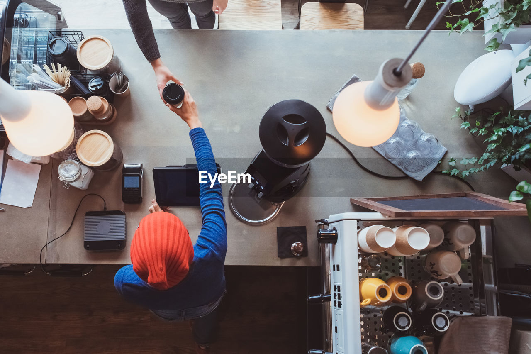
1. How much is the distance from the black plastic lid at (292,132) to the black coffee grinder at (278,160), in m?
Approx. 0.099 meters.
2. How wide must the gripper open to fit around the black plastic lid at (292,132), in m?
Approx. 0.200 meters.
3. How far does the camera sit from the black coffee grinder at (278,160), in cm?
Approx. 116.9 centimeters.
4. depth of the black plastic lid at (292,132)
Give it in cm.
Approx. 112.5 centimeters.
